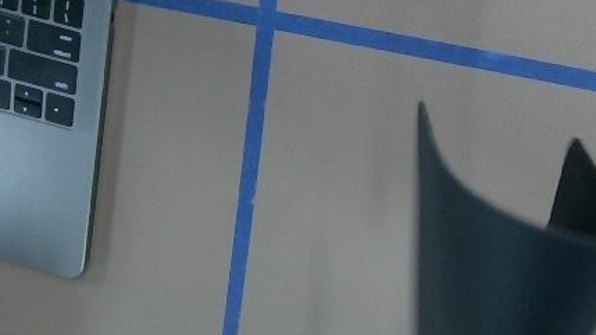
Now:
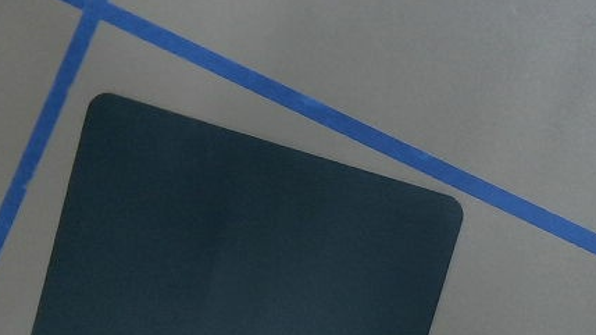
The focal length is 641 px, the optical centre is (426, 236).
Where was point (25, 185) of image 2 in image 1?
[251, 201]
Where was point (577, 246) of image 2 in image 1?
out of view
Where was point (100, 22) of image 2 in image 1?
[275, 33]
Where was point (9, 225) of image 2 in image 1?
[247, 239]
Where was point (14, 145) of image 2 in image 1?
[230, 168]
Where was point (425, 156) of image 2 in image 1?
out of view
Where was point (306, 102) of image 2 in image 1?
[490, 56]
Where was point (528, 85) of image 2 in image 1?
out of view
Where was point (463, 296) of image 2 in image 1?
out of view
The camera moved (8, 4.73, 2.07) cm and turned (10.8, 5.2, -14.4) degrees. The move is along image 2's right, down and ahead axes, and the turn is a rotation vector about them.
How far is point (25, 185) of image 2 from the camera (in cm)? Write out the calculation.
In image 1: (251, 201)
Lens distortion: small
Corrected for the turn = (251, 201) rotated by (-10.8, -5.2, 14.4) degrees = (186, 270)
Shift in x = 186 - 25 = 161 px
Pixels from centre = 186 - 426 = -240 px
Depth = (focal length * move right - pixels from centre * move ahead) / shift = (641 * 8 - (-240) * 2.07) / 161 = (5128 - (-496.8)) / 161 = 5624.8 / 161 = 34.9 cm
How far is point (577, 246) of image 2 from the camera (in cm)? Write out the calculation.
In image 1: out of view, so can't triangulate
Estimated depth ~ 33.4 cm
